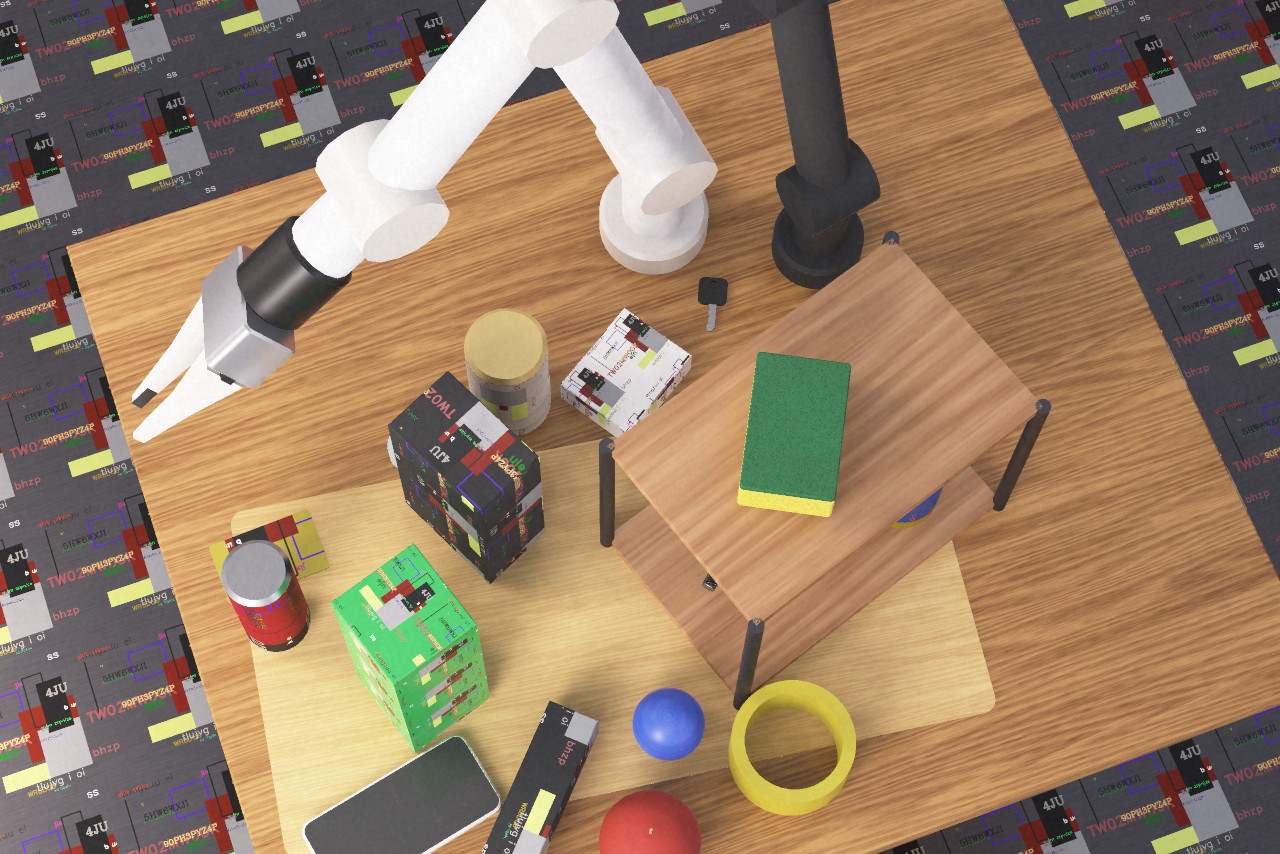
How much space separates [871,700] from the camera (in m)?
1.940

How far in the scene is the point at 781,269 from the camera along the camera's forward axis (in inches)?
81.16

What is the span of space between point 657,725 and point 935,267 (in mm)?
480

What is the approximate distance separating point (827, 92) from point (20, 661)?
1.284 m

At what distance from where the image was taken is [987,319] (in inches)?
81.04

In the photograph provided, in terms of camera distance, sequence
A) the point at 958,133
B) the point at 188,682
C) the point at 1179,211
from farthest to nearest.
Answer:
the point at 1179,211, the point at 188,682, the point at 958,133

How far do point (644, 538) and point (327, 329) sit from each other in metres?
0.326

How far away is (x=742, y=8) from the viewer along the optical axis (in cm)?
299.9

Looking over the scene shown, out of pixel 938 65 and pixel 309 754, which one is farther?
pixel 938 65

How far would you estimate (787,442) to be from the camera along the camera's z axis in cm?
173.6

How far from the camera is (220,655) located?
194.7 cm

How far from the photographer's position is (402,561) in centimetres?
175.5

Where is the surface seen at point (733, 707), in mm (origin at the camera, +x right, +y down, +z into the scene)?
(74, 223, 1936)

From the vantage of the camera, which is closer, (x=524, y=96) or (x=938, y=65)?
(x=938, y=65)

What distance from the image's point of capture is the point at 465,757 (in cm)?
191.1

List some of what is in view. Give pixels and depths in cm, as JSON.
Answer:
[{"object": "ball", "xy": [668, 724], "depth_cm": 187.3}, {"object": "box", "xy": [413, 647], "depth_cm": 173.2}]

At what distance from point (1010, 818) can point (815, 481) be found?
3.400 feet

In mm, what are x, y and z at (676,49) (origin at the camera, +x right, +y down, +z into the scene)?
(45, -461, 2978)
